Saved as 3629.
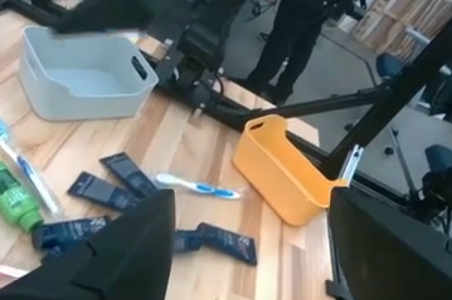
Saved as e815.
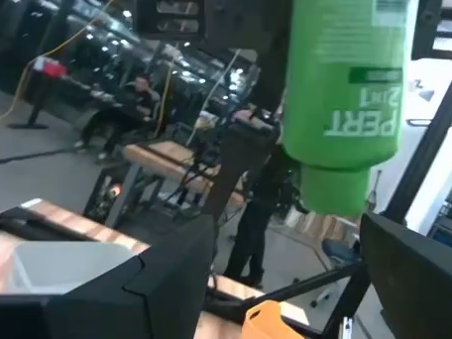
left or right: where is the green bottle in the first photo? left
